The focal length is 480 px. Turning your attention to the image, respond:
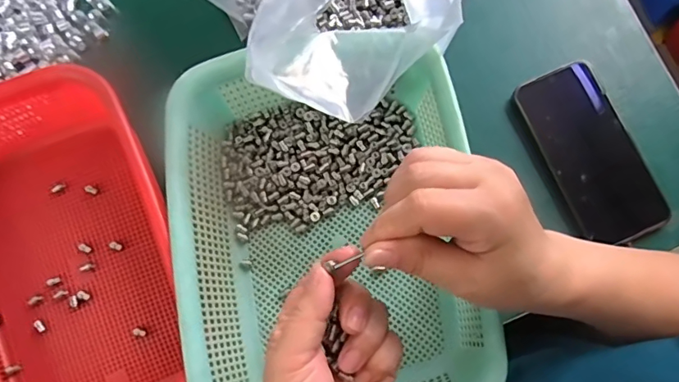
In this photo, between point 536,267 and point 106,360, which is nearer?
point 536,267

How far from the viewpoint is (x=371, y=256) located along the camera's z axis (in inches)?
10.02

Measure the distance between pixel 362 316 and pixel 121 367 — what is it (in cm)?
25.3

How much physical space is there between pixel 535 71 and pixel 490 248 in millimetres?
267

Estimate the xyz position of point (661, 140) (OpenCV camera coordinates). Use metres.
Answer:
(0.283, -0.045, 0.405)

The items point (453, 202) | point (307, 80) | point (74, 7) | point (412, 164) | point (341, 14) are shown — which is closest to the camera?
point (453, 202)

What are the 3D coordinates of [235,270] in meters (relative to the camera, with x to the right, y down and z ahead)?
(-0.086, 0.068, 0.417)

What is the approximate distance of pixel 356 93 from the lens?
375 millimetres

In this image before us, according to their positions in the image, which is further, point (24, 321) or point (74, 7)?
point (74, 7)

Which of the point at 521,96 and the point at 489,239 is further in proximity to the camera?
the point at 521,96

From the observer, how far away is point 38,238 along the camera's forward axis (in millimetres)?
445

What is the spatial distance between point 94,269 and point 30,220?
7.3cm

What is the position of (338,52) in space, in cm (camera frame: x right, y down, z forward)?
(0.1, -10.5, 38.1)

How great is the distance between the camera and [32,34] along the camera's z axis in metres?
0.492

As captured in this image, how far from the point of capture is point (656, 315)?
0.290m

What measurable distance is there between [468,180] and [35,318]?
389 mm

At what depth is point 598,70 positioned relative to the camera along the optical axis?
42.5 centimetres

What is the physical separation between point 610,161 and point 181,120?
35.4 centimetres

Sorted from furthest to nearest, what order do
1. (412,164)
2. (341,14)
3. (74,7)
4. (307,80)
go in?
(74,7) → (341,14) → (307,80) → (412,164)

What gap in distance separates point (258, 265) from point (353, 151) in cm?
12.9

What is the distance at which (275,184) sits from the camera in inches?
16.81

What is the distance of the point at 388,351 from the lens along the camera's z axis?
0.936 feet

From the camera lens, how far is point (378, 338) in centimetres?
28.3
